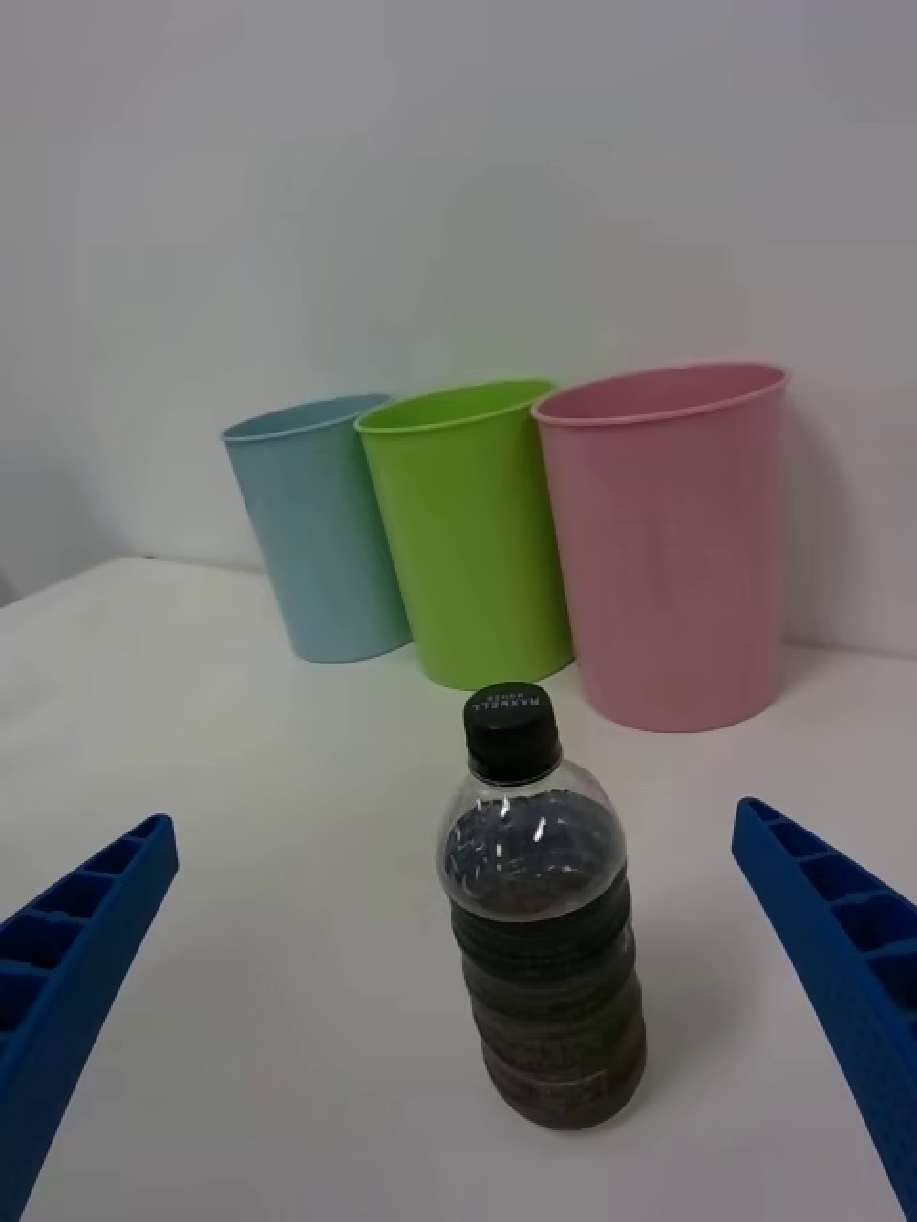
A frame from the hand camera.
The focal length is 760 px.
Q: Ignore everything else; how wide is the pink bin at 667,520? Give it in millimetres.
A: 143 mm.
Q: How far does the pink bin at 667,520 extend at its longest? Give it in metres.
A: 0.266 m.
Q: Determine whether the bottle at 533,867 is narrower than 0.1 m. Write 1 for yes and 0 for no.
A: 1
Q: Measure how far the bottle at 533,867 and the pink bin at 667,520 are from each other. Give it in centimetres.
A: 27.5 cm.
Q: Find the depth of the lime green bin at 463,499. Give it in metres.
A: 0.555 m.
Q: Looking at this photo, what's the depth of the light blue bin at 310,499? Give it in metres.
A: 0.652 m.
